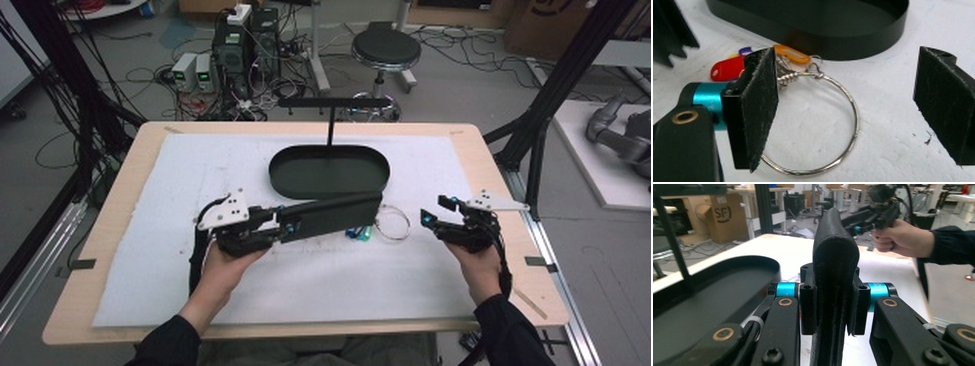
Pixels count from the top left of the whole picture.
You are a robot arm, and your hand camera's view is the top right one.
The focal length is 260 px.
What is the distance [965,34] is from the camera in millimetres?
277

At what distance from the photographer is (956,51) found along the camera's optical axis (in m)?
0.258

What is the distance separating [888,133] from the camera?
198 mm

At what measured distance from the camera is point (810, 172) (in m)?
0.179

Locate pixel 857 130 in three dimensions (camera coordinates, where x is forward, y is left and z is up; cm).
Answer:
(19.7, -3.4, -3.0)

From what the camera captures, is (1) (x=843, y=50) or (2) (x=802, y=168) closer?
(2) (x=802, y=168)

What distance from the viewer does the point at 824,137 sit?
20.0 centimetres

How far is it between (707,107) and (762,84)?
0.74 inches

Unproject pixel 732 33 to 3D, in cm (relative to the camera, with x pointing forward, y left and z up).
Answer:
(31.2, 9.8, 7.0)

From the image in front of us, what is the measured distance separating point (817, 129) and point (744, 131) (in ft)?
0.436

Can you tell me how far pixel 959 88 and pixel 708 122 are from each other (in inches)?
2.93

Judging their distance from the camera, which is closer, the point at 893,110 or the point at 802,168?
the point at 802,168

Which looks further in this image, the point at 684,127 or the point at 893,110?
the point at 893,110

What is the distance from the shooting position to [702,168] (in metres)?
0.056

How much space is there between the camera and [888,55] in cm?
26.1

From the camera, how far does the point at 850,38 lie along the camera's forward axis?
0.787 ft

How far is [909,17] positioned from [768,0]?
196mm
